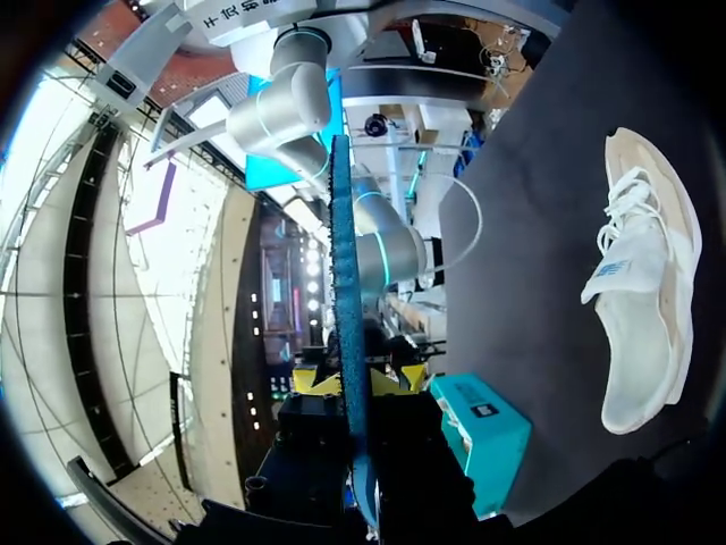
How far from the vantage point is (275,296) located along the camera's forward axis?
21.026 feet

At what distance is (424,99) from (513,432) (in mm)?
2086

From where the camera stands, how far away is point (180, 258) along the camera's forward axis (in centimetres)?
415.6

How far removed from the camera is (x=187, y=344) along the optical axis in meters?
4.281

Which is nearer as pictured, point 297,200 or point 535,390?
point 535,390

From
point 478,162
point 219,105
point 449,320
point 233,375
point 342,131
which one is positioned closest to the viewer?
point 478,162

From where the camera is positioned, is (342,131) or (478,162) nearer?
(478,162)

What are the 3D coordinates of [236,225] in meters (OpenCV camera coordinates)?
(-3.233, -1.382, 5.568)

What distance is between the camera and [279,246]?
6.361m

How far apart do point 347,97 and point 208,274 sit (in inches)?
199.50

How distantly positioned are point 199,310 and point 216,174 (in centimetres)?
325.5

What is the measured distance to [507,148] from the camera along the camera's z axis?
389mm

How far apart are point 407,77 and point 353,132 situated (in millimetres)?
2082

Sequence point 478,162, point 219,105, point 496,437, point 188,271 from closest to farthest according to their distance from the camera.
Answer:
point 496,437
point 478,162
point 219,105
point 188,271

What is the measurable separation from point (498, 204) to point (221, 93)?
2.980 metres

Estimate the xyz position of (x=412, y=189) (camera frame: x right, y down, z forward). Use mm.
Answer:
(1099, -1893, 4766)

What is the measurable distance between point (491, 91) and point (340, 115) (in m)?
1.266

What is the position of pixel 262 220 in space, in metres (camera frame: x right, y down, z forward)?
(-2.801, -1.647, 6.340)

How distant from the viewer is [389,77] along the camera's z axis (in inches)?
53.93

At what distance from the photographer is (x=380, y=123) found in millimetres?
2506

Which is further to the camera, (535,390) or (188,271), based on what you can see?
(188,271)

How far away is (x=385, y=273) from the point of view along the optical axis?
0.417m

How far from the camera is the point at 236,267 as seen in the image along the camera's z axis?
18.093 ft
